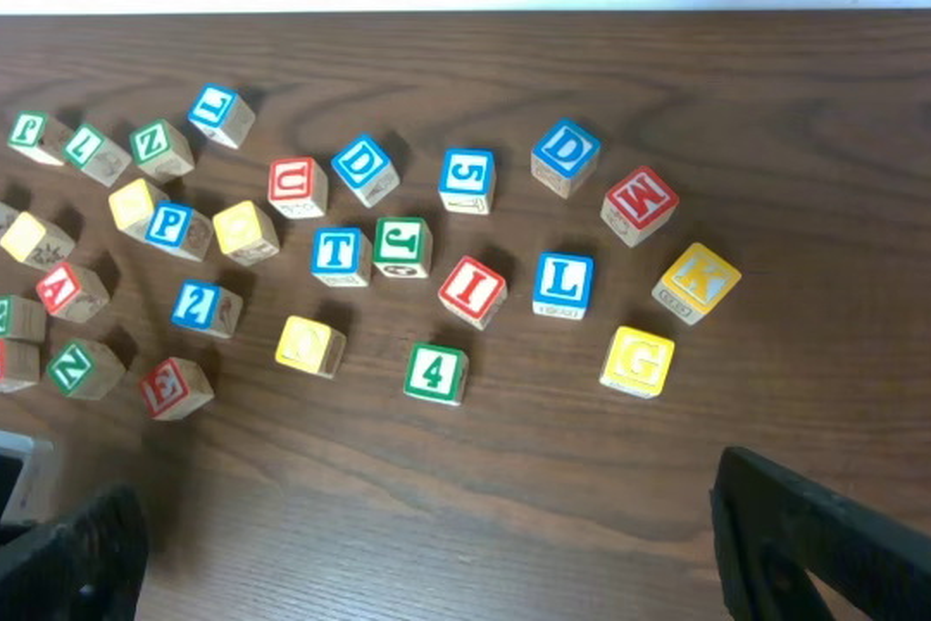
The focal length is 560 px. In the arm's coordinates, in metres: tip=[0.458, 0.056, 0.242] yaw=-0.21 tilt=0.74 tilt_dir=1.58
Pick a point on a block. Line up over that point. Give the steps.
Block: at (702, 276)
Spot straight below the gripper: (497, 488)
Gap right in the picture ≈ 0.118 m
Gap up in the picture ≈ 0.110 m
Picture right, in the arm's axes = (cos(yaw), sin(yaw)) = (cos(-0.21), sin(-0.21)) = (0.978, -0.208)
Picture up, in the arm's axes = (-sin(yaw), cos(yaw)) = (0.208, 0.978)
Move = gap right × picture right + gap up × picture up = 0.118 × (0.978, -0.208) + 0.110 × (0.208, 0.978) = (0.138, 0.083) m
Goal = tip + move = (0.458, 0.056) + (0.138, 0.083) = (0.596, 0.139) m
Distance to move = √(0.138² + 0.083²) = 0.161 m
Already lined up (within 0.02 m)? 0.161 ≥ 0.02, so no
